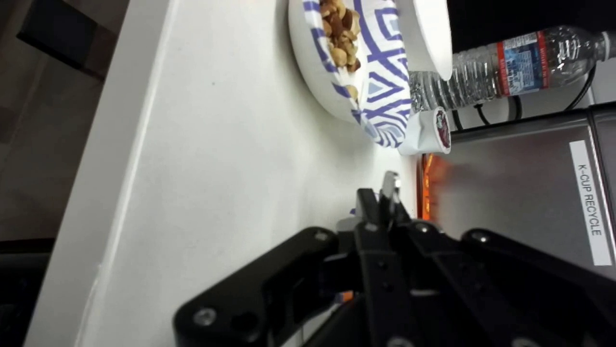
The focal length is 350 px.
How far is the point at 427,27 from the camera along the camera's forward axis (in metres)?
0.369

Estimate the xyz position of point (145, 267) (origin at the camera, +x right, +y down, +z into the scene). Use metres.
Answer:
(-0.058, 0.032, 0.123)

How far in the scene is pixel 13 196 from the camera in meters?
0.220

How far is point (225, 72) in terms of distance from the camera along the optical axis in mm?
168

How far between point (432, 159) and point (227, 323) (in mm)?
382

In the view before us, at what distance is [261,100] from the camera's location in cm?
18.8

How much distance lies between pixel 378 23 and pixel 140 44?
199mm

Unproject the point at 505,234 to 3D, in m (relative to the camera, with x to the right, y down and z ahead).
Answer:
(0.196, 0.060, 0.356)

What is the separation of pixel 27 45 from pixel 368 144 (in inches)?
14.10

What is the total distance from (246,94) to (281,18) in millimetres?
66

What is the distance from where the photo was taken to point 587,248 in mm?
317

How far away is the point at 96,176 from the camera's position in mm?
133

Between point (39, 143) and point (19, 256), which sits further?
point (39, 143)

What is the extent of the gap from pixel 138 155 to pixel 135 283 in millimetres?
44

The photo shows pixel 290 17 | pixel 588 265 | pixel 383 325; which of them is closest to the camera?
pixel 383 325

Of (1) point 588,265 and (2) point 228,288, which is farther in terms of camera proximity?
(1) point 588,265

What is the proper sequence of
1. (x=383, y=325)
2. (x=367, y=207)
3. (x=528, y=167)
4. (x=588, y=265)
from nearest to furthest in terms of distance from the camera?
(x=383, y=325) → (x=367, y=207) → (x=588, y=265) → (x=528, y=167)

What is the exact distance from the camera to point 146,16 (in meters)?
0.155

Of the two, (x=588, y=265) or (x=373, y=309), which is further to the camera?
(x=588, y=265)

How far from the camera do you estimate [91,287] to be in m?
0.112

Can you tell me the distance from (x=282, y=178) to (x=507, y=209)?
277mm

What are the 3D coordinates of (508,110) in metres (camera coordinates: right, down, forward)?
(0.328, -0.106, 0.586)

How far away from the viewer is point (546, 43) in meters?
0.341
